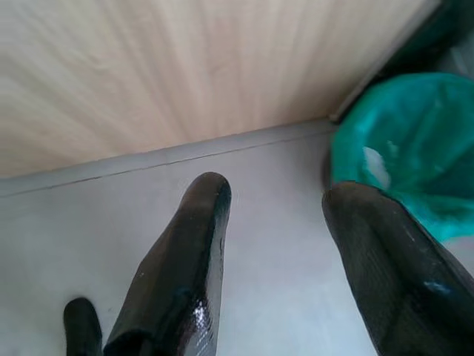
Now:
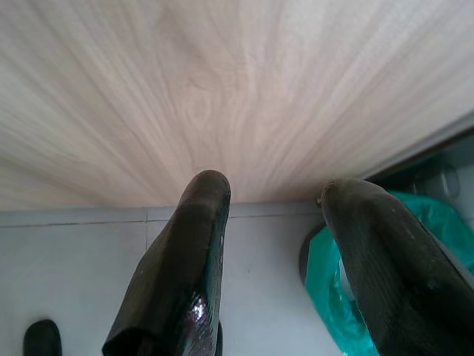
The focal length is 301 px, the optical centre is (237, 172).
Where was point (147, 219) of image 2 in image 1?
[168, 162]
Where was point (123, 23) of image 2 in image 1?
out of view
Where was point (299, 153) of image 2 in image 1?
[315, 26]
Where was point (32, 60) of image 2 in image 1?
out of view
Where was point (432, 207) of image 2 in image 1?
[448, 80]
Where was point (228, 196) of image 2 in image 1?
on the gripper
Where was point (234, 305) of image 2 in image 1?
[266, 227]
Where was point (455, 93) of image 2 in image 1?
out of view
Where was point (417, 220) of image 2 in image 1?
on the gripper
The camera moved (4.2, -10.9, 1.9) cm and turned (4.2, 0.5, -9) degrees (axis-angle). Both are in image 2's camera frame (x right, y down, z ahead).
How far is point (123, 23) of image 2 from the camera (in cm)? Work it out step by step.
Match in image 1: out of view, so can't triangulate
Estimated depth ≈ 13.3 cm
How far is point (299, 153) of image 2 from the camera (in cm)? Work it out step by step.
Match in image 1: (315, 26)
Lens distortion: small
With the camera's turn undone = (315, 26) rotated by (-4.2, -0.5, 9) degrees = (329, 66)
Parallax in y = 66 - 153 = -87 px
Pixels from centre = 66 - 172 = -106 px
Depth = (focal length * move down - pixels from centre * move ahead) / parallax = (301 * (-10.9) - (-106) * 1.9) / (-87) = (-3280.9 - (-201.4)) / (-87) = -3079.5 / (-87) = 35.4 cm
